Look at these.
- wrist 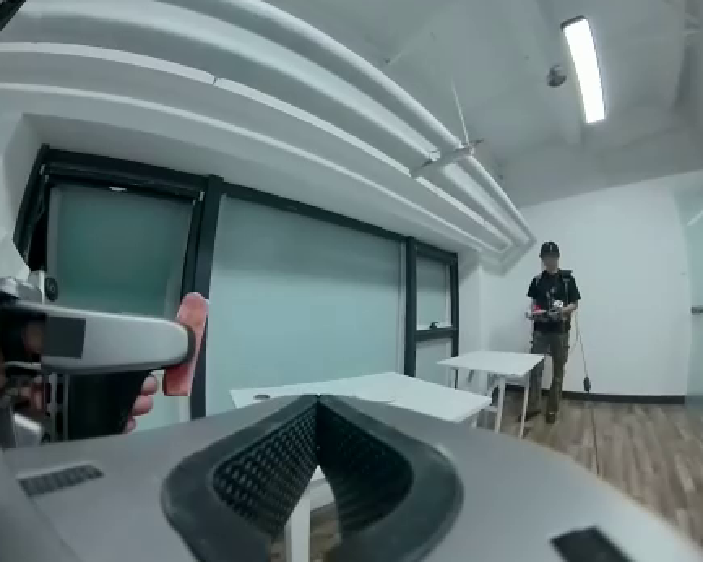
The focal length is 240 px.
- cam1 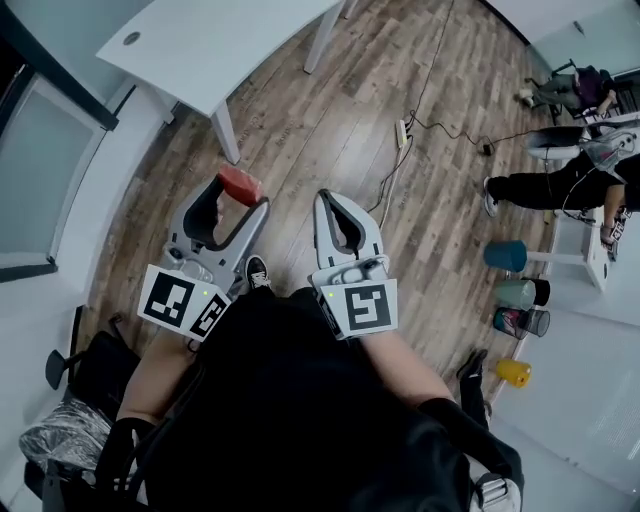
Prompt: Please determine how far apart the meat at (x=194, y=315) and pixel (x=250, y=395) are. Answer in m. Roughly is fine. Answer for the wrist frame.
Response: 0.9 m

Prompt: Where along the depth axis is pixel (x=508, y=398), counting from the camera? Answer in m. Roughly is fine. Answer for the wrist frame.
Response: 2.7 m

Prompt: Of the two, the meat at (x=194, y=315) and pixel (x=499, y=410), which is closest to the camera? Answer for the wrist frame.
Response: the meat at (x=194, y=315)

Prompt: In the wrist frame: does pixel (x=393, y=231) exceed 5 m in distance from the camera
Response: no

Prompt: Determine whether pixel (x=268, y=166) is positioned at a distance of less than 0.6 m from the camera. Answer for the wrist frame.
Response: no

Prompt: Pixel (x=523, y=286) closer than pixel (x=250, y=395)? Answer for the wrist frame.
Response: no

